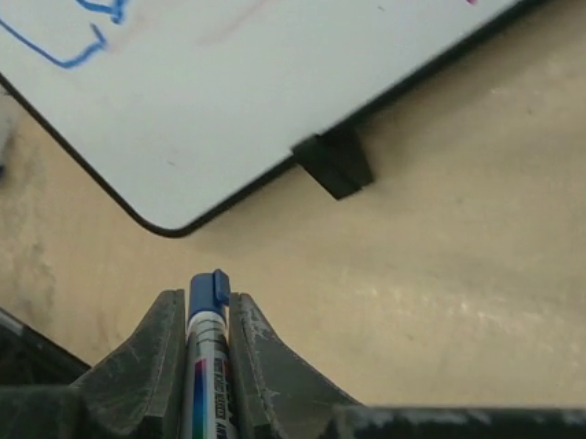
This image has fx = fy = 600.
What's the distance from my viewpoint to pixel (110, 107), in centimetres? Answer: About 26.9 centimetres.
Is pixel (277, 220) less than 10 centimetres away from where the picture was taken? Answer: No.
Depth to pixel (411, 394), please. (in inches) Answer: Roughly 10.4 inches from the viewpoint.
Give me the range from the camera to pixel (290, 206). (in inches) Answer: The depth is 11.6 inches.
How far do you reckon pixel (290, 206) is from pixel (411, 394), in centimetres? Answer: My estimate is 10.1 centimetres.
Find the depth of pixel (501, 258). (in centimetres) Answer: It's 23.2 centimetres away.
